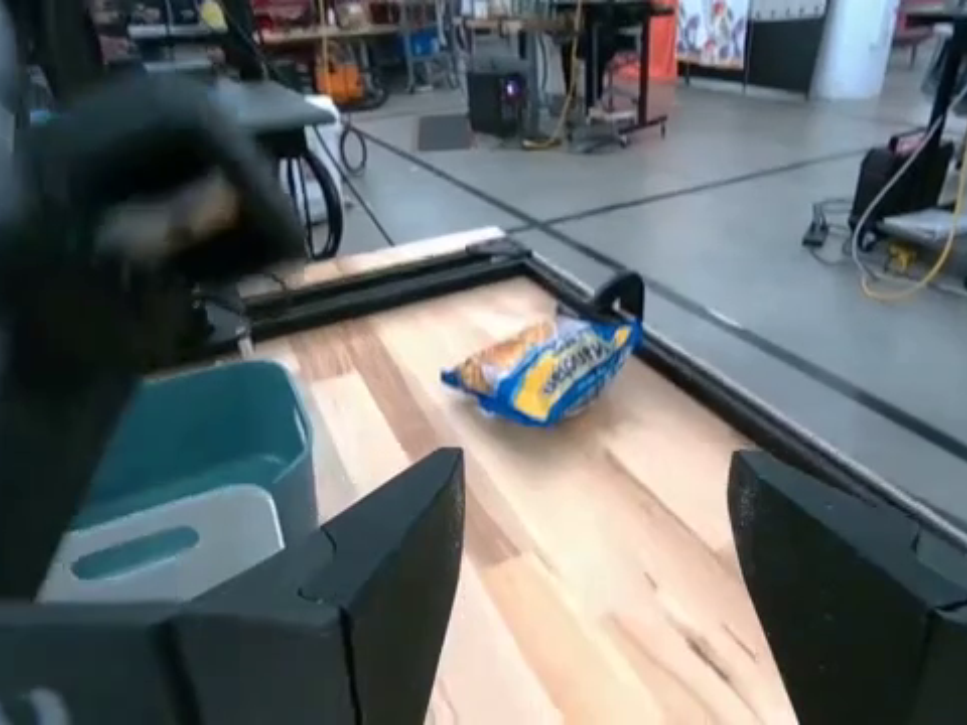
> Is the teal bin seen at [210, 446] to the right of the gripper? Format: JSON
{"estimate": false}
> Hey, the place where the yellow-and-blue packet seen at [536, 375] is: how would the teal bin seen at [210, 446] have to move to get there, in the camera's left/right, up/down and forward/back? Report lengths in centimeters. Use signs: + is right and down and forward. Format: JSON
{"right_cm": 23.8, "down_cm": -5.1, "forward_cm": 2.0}
